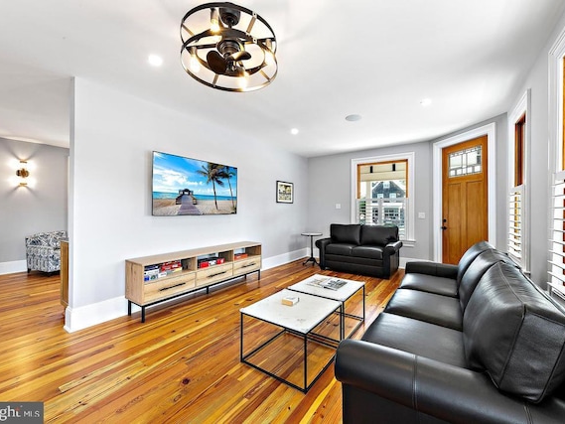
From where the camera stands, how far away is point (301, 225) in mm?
6238

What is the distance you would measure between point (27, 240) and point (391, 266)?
660 centimetres

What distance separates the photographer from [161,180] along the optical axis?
10.9 ft

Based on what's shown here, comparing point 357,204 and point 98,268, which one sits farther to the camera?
point 357,204

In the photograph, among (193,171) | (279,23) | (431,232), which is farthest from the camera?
(431,232)

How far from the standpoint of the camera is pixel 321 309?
2.02 metres

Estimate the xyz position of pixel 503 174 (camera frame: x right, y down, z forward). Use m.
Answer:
(3.10, -0.52, 3.41)

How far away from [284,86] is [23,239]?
568cm

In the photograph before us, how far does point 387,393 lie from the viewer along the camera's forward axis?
1.01m

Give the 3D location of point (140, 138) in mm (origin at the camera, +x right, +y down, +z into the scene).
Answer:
(-1722, -895, 3178)

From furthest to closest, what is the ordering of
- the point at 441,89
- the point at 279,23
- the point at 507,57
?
the point at 441,89 → the point at 507,57 → the point at 279,23

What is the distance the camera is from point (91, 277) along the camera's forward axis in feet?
9.15

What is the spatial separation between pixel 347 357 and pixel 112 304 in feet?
9.34

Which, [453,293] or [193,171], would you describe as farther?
[193,171]

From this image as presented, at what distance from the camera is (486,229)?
3.84 meters

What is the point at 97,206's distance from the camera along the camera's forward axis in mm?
2833

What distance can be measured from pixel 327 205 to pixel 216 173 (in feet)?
10.00

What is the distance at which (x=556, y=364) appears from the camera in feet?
2.64

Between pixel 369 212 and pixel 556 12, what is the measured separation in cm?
420

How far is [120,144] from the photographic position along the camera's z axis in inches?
118

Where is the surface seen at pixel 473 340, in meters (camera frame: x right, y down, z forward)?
(0.88, 0.59, 1.13)

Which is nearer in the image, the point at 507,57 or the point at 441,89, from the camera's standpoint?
the point at 507,57

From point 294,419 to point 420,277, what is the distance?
1.93m
